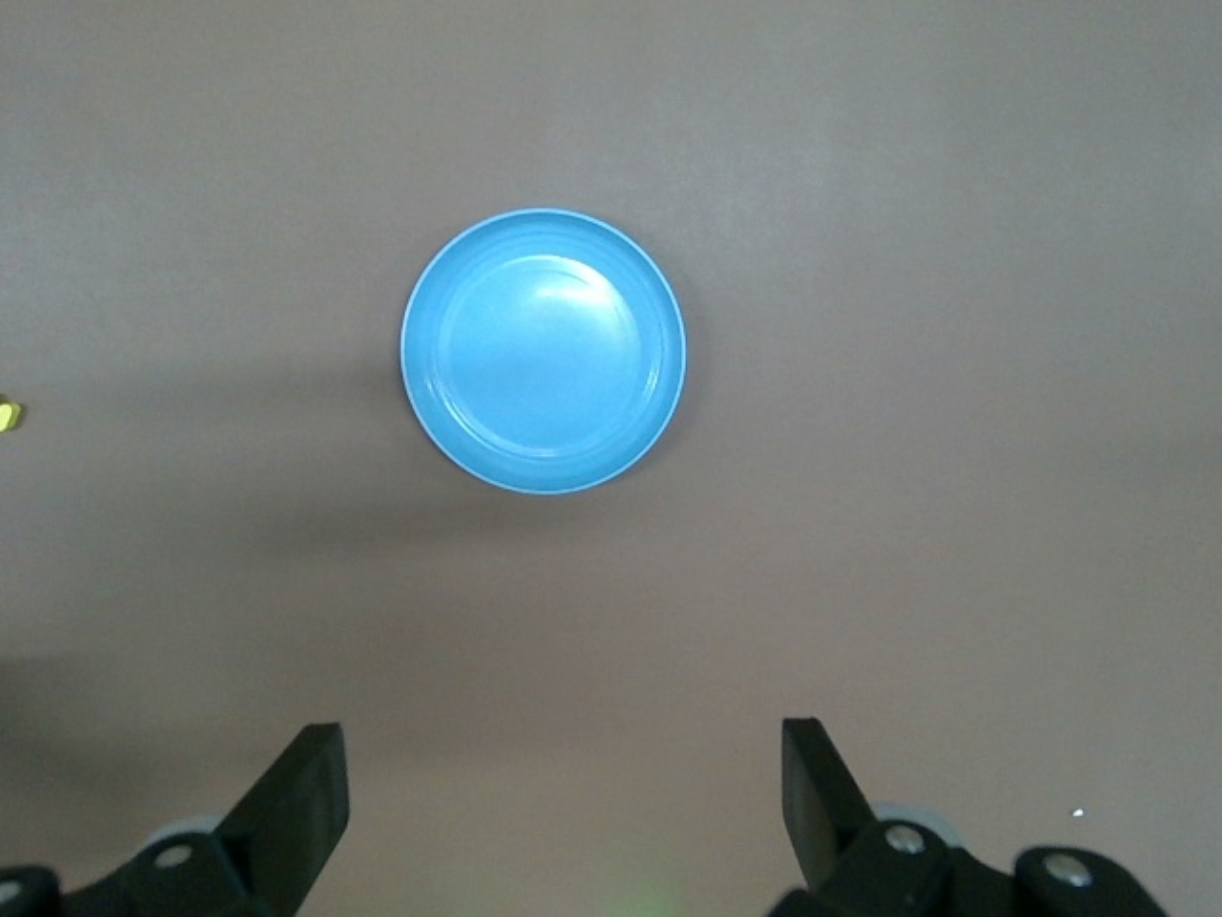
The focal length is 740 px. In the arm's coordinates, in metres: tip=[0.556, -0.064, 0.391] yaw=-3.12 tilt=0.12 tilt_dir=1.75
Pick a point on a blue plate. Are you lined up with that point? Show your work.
Blue plate: at (543, 350)
Spot straight below the gripper: (584, 421)
Error right in the image ~ -0.028 m
Error up in the image ~ 0.052 m
Image right, in the arm's axes = (cos(yaw), sin(yaw)) = (cos(-3.12), sin(-3.12)) = (-1.000, -0.022)
Image up, in the arm's axes = (-sin(yaw), cos(yaw)) = (0.022, -1.000)
Move = error right * image right + error up * image up = -0.028 * (-1.000, -0.022) + 0.052 * (0.022, -1.000) = (0.029, -0.051) m
Goal = tip + move = (0.556, -0.064) + (0.029, -0.051) = (0.585, -0.115) m
Length of the move = sqrt(0.029**2 + (-0.051)**2) = 0.059 m
Lined up (within 0.02 m)? 0.059 >= 0.02, so no
